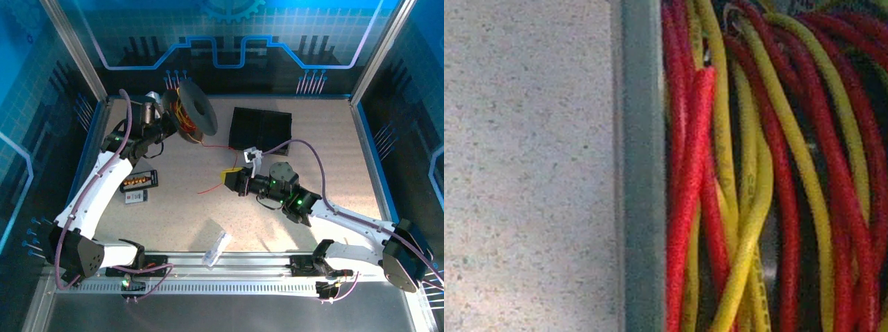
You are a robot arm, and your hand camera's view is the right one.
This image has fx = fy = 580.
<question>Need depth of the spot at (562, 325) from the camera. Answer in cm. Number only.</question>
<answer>39.7</answer>
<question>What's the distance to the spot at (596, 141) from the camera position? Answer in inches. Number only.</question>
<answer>18.5</answer>
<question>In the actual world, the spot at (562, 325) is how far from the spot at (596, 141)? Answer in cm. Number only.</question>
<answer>15.1</answer>
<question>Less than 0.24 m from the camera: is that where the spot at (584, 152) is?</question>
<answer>no</answer>
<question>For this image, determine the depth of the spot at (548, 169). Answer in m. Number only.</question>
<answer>0.434</answer>
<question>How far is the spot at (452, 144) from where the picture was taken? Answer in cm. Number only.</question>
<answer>39.3</answer>
